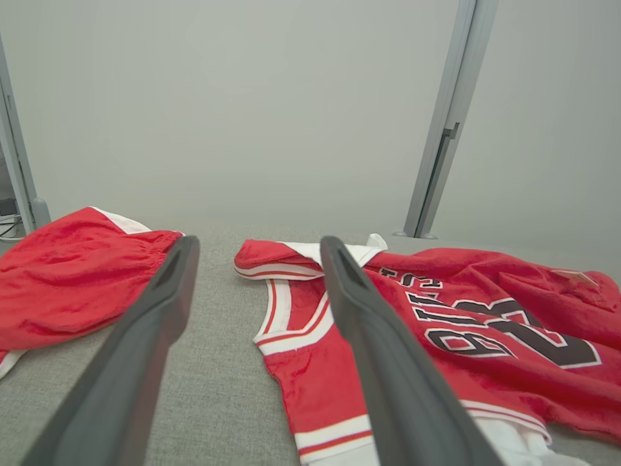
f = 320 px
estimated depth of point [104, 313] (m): 0.236
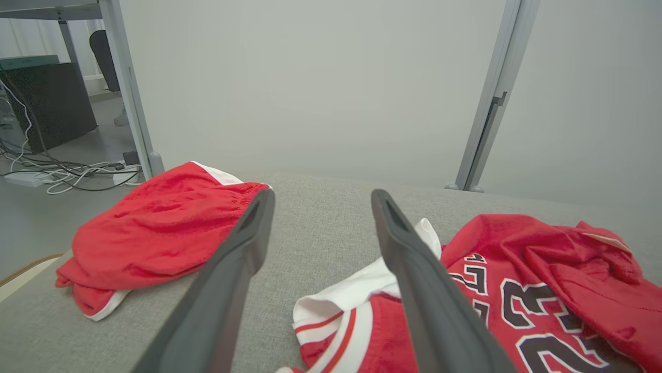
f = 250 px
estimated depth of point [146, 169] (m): 0.956
